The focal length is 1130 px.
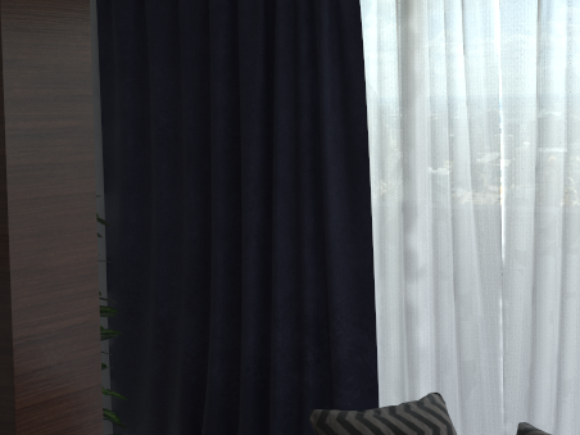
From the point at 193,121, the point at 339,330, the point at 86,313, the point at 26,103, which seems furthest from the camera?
the point at 193,121

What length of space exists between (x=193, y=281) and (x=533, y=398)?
1.81 metres

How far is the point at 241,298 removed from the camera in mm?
5501

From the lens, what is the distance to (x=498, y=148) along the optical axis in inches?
189

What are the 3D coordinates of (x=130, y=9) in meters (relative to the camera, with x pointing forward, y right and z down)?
(5.74, -0.81, -1.06)

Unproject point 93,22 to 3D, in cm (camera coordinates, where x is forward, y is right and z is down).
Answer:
(586, -102, -101)

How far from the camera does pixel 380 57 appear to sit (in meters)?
5.07

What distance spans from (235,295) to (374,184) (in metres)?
0.95

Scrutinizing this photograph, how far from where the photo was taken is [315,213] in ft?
17.4

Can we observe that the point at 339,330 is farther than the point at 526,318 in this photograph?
Yes

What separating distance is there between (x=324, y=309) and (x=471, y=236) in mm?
829

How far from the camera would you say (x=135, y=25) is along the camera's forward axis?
18.9ft

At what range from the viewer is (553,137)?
15.4 ft

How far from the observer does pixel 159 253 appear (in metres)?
5.78

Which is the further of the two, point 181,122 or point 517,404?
point 181,122

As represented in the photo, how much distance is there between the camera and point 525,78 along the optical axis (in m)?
4.73

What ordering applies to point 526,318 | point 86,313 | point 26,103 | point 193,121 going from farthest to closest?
point 193,121 → point 526,318 → point 86,313 → point 26,103

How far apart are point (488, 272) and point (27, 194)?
6.54 ft

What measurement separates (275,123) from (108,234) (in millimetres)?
1240

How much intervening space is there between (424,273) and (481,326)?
1.16 ft

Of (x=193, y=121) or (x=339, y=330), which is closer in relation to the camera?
(x=339, y=330)

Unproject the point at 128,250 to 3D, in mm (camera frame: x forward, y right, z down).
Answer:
(5911, -838, 172)

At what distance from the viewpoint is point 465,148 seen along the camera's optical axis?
4928 millimetres
